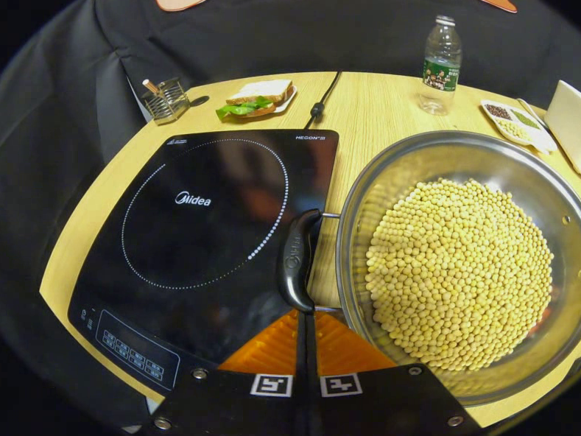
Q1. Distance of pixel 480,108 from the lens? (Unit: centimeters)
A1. 31.8

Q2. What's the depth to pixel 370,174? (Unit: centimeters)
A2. 18.9

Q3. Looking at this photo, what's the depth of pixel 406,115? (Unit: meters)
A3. 0.328

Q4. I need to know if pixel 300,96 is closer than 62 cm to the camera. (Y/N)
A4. Y.

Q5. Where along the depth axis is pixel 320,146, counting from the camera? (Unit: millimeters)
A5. 232

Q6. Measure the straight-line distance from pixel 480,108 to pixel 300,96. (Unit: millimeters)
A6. 386

